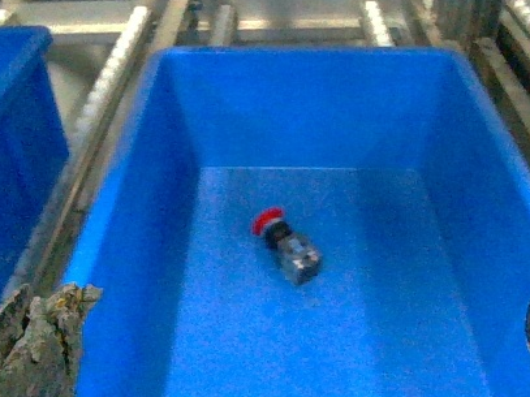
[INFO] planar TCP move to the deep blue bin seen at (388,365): right 4.2 in, down 11.9 in
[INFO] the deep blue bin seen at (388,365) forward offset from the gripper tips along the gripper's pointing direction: 9.8 in
